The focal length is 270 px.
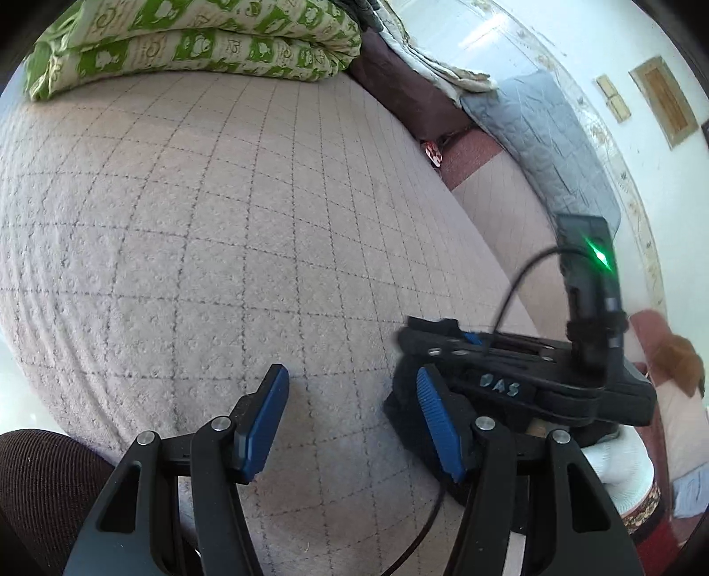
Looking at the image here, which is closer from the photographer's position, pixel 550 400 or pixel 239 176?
pixel 550 400

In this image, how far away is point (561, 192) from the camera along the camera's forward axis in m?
0.492

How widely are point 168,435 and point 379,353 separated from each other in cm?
13.8

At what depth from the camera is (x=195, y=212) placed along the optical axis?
12.8 centimetres

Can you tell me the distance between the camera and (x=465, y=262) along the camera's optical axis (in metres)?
0.395

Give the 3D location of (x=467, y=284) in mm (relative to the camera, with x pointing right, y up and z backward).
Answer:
(162, 19, -363)

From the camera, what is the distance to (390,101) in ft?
1.559

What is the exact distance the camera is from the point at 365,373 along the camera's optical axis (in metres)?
0.164

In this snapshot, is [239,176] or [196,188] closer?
[196,188]

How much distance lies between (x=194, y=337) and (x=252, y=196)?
10.2cm

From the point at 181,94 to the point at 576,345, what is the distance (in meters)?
0.330

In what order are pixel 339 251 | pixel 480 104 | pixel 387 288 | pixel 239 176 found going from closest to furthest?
pixel 239 176, pixel 339 251, pixel 387 288, pixel 480 104

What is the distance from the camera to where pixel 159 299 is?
0.100 meters

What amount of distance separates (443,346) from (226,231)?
14.0 centimetres

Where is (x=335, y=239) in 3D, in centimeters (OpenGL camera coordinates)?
(-1.3, 4.4, -20.3)

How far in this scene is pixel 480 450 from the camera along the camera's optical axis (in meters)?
0.063

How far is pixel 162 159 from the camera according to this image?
0.122 metres

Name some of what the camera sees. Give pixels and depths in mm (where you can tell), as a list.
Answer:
- bed cover (199, 244): 123 mm
- grey quilt (545, 146): 462 mm
- folded green-and-cream blanket (191, 44)
